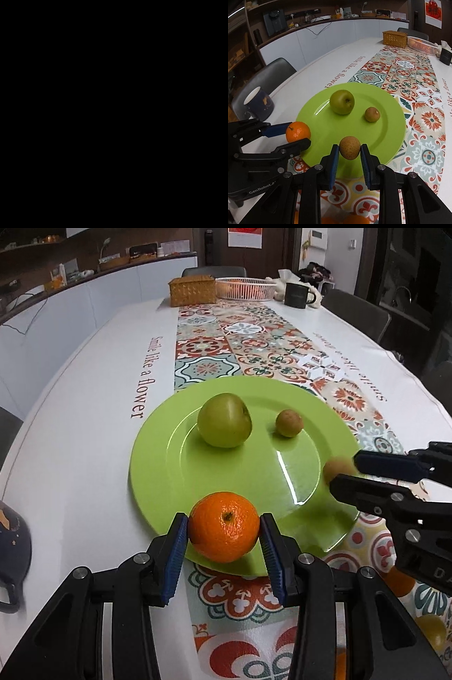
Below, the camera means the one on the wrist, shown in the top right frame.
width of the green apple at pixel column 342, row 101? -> Roughly 48 mm.
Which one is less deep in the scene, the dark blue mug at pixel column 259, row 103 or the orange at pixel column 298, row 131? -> The orange.
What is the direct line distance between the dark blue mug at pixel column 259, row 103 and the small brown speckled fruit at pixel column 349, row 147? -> Roughly 287 mm.
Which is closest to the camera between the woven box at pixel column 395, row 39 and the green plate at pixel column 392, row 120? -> The green plate.
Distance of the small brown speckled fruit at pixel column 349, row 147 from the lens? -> Roughly 108 mm.
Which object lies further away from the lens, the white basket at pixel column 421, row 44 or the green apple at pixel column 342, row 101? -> The white basket.
